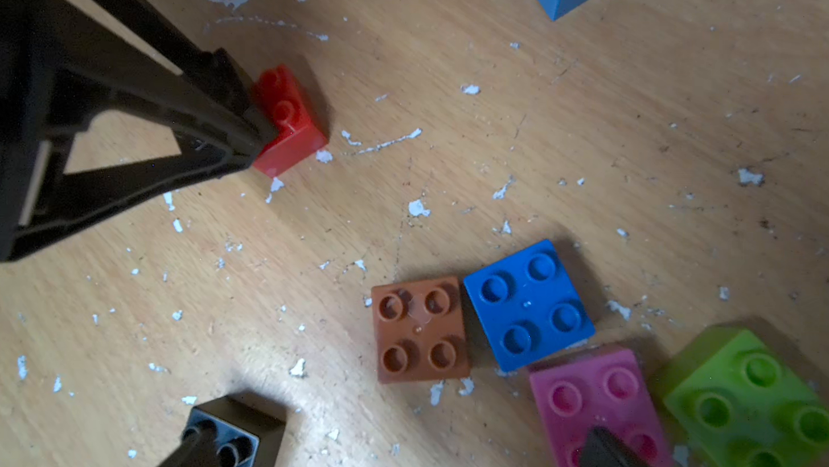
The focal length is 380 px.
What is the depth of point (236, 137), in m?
0.130
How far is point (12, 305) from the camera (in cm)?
20.1
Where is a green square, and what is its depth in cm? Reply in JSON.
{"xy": [752, 415], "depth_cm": 10.7}
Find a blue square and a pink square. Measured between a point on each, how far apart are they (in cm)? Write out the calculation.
Blue square: at (524, 297), depth ≈ 12.5 cm
Pink square: at (592, 392), depth ≈ 11.6 cm
Gap in the image plane ≈ 3.1 cm
Depth gap = 12.5 − 11.6 = 0.9 cm
Distance = √(gap in the image plane² + depth gap²) = √(3.1² + 0.9²) = 3.2 cm
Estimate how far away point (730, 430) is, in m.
0.108
